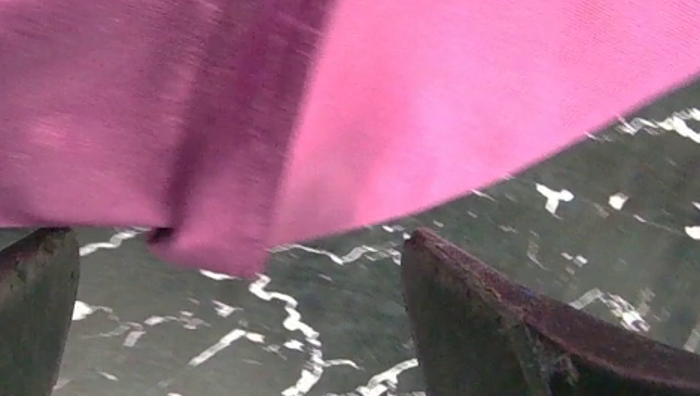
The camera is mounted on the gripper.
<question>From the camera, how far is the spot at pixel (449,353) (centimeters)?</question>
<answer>Roughly 11.9 centimeters from the viewpoint.</answer>
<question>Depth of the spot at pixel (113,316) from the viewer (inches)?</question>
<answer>Close to 6.5 inches.</answer>
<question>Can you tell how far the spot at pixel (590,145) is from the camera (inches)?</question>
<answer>It's roughly 9.4 inches from the lens.</answer>
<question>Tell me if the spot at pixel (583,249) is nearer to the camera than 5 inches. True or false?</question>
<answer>False</answer>
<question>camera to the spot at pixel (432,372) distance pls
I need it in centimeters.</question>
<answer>Around 13.1 centimeters.</answer>
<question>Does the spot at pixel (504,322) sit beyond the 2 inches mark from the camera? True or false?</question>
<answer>True</answer>
